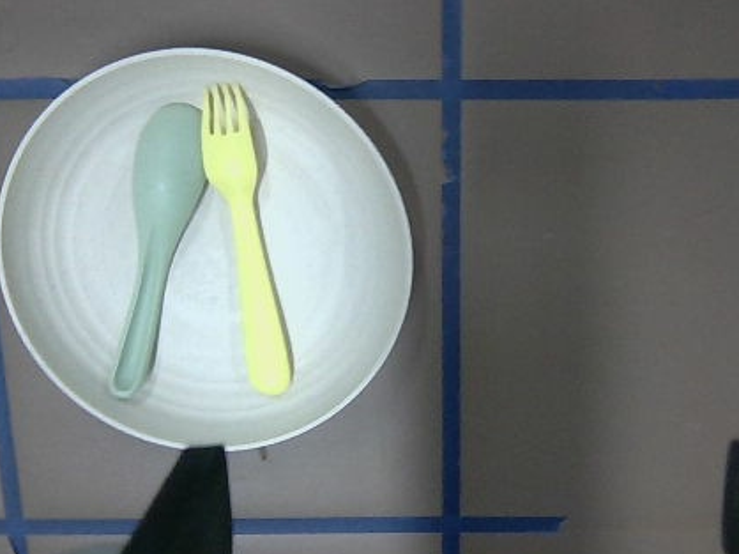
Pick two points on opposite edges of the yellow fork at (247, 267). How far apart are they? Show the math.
Physical size ≈ 15.7 cm
Opposite edges: (217, 85), (268, 393)
Size in the image = √((268 - 217)² + (393 - 85)²) = 312 px
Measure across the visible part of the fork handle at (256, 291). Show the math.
Physical size ≈ 10.4 cm
Opposite edges: (241, 197), (274, 394)
Size in the image = √((274 - 241)² + (394 - 197)²) = 200 px
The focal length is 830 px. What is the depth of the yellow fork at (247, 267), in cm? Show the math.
Depth = focal length × physical size / size in the image = 830 × 15.7 / 312 = 41.8 cm
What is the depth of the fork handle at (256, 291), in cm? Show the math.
Depth = focal length × physical size / size in the image = 830 × 10.4 / 200 = 43.2 cm
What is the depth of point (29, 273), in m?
0.407
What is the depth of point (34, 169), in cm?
39.2
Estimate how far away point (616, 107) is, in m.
0.411
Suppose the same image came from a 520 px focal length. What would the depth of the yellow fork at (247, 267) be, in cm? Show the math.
Depth = focal length × physical size / size in the image = 520 × 15.7 / 312 = 26.2 cm
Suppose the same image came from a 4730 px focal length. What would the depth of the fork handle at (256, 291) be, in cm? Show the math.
Depth = focal length × physical size / size in the image = 4730 × 10.4 / 200 = 246.0 cm
